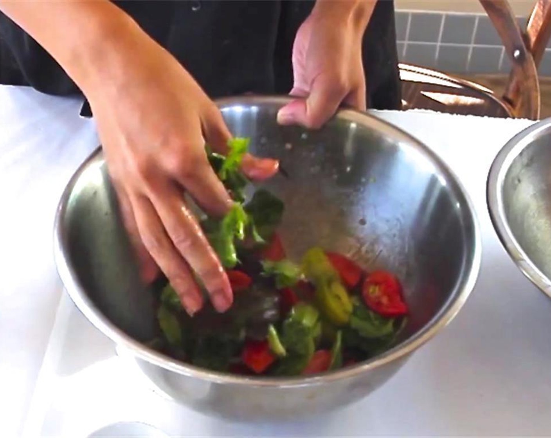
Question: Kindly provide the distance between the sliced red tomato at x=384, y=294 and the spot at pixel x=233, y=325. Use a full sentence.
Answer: The segment joining the sliced red tomato at x=384, y=294 and the spot at pixel x=233, y=325 has a length of 4.9 in.

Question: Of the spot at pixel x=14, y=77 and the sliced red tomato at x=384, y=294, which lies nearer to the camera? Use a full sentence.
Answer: In this photo, of the spot at pixel x=14, y=77 and the sliced red tomato at x=384, y=294, the one closer to the camera is the sliced red tomato at x=384, y=294.

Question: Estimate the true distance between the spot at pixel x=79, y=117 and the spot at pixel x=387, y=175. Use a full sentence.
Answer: A straight line from the spot at pixel x=79, y=117 to the spot at pixel x=387, y=175 would be 10.9 in long.

